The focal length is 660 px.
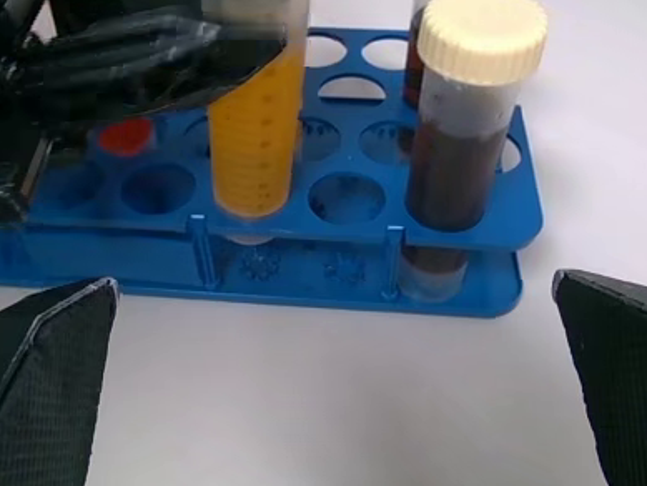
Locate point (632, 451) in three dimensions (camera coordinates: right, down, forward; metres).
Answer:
(0.038, 0.026, 0.082)

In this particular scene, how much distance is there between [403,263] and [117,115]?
119 mm

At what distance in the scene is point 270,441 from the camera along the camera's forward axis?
0.734 feet

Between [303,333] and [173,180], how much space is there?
7.8 centimetres

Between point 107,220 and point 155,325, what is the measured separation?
0.166 feet

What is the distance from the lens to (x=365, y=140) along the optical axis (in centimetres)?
26.7

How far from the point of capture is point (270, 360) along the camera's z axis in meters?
0.24

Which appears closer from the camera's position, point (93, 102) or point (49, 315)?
point (49, 315)

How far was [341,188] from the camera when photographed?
253 millimetres

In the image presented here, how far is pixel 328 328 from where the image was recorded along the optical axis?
25.5 cm

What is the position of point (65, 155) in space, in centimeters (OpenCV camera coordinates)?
(-8.1, -2.8, 20.0)

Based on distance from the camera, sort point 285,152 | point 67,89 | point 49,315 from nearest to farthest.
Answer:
point 49,315, point 67,89, point 285,152

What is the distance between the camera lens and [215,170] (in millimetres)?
223

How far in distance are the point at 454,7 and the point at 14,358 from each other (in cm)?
16.6

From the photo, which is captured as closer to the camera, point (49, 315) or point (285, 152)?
point (49, 315)

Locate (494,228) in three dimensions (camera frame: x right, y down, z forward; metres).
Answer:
(0.059, -0.005, 0.231)

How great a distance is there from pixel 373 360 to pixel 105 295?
162 millimetres

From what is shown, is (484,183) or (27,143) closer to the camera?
(27,143)

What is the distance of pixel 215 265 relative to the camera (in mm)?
249

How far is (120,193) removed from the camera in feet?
0.78

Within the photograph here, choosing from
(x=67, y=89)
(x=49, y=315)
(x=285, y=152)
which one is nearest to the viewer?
(x=49, y=315)

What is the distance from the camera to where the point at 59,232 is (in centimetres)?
23.6

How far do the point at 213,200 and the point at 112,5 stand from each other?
0.08m
